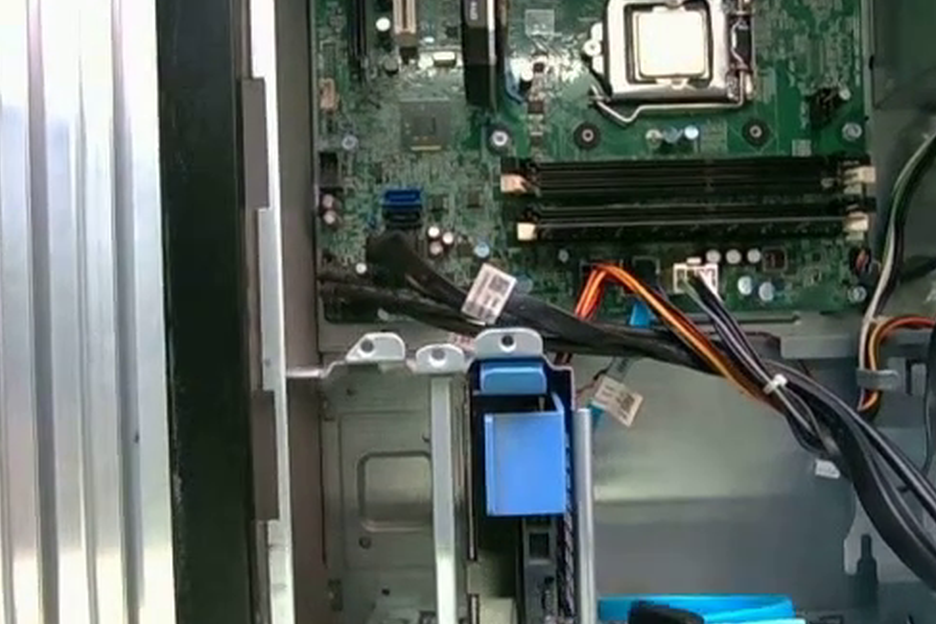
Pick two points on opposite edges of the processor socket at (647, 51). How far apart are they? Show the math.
Actual span ≈ 7.4 cm
Endpoints: (586, 53), (750, 48)
Span in pixels = √((750 − 586)² + (53 − 48)²) = 164 px
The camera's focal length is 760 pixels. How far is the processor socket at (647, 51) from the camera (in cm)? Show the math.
Distance = focal length × actual span / span in pixels = 760 × 7.4 / 164 = 34.3 cm
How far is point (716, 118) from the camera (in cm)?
33.7
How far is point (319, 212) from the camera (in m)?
0.329
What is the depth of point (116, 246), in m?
0.353
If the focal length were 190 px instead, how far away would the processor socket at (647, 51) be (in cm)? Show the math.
Distance = focal length × actual span / span in pixels = 190 × 7.4 / 164 = 8.6 cm
